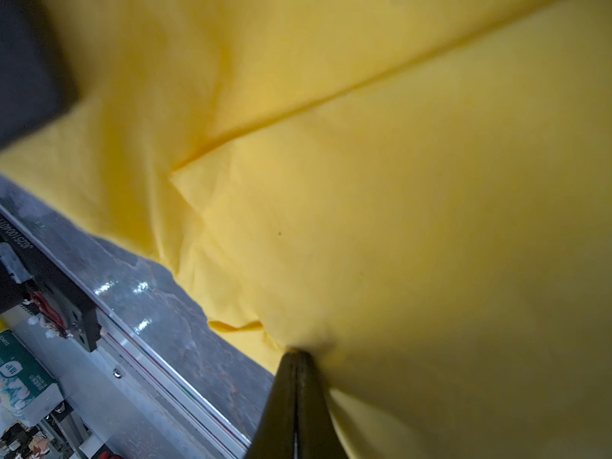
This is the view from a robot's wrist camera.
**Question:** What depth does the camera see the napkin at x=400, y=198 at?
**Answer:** Close to 5.6 cm.

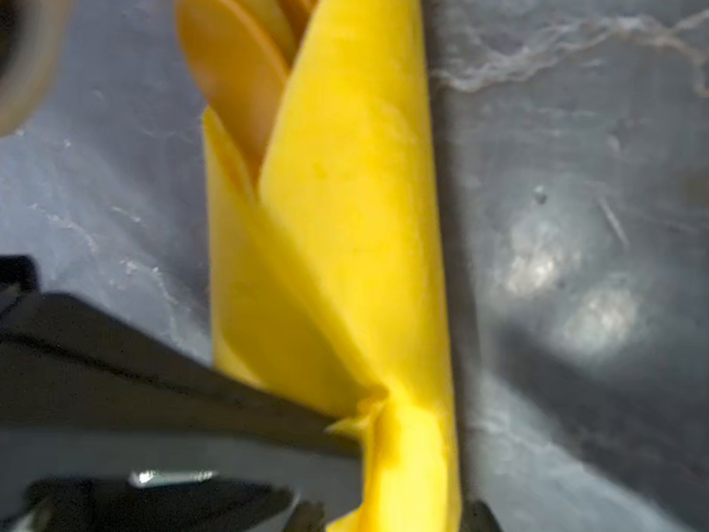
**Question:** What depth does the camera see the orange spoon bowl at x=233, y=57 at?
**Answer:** Close to 11.0 cm.

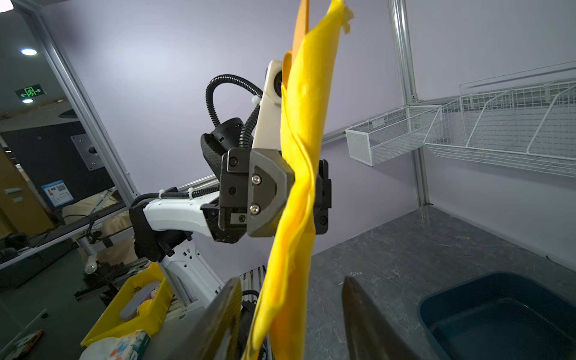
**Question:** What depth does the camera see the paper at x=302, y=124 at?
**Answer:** Close to 9.1 cm.

